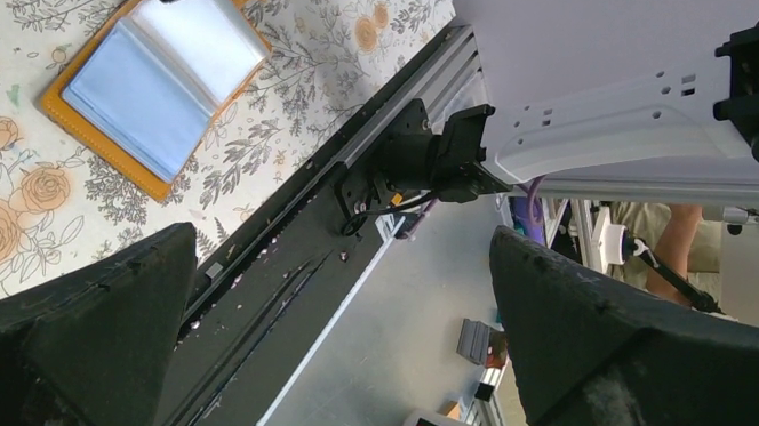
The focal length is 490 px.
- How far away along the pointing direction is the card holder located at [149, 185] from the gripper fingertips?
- 13.0cm
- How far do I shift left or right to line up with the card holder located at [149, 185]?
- left 13.5cm
